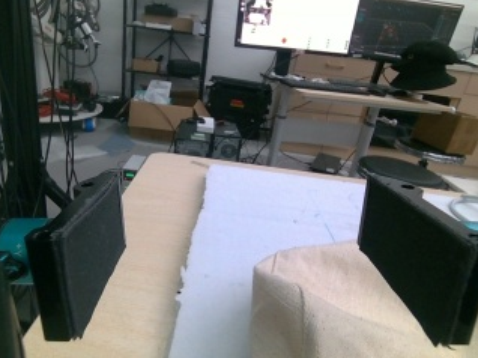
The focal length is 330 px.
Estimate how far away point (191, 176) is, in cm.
46.4
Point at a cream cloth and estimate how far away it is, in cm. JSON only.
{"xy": [331, 313], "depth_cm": 14.6}
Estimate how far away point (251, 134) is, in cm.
289.1
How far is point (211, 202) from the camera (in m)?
0.359
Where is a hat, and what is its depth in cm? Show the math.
Position in the image: (429, 54)
Edge pixels: (424, 42), (424, 89)
Size in pixels = 89 − 42 = 47 px
True size ≈ 20.9 cm
Depth = focal length × true size ÷ size in pixels = 330 × 20.9 ÷ 47 = 146.7 cm
